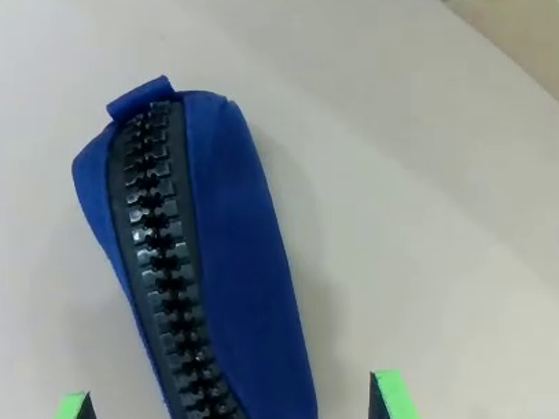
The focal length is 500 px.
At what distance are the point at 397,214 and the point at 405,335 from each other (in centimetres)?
7.3

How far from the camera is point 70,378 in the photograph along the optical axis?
0.276 metres

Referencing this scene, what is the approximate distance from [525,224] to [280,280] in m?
0.165

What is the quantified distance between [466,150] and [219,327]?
188 mm

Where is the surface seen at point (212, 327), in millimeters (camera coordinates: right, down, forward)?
(-25, 44, 182)

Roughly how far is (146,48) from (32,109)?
0.077 m

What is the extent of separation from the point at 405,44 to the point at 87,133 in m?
0.194

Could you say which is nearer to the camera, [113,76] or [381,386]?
[381,386]

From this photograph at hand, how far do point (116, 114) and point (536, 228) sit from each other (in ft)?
0.843

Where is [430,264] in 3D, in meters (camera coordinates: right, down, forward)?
(0.091, 0.032, 0.289)

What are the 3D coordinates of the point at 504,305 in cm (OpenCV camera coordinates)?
(14.6, 5.8, 29.4)

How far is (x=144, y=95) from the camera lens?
0.204 m

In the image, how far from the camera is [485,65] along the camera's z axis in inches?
11.27

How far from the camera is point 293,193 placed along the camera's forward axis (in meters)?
0.281

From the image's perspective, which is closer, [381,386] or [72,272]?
[381,386]

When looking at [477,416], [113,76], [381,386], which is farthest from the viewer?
[477,416]

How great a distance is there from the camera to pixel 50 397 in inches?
10.84

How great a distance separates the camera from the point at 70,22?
0.877ft

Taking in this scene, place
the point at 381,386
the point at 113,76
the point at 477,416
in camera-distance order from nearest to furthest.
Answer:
the point at 381,386, the point at 113,76, the point at 477,416

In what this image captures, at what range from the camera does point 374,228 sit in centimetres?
28.6

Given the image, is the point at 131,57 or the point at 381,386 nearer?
the point at 381,386

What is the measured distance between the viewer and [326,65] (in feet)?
0.916

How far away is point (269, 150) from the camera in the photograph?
0.279 m
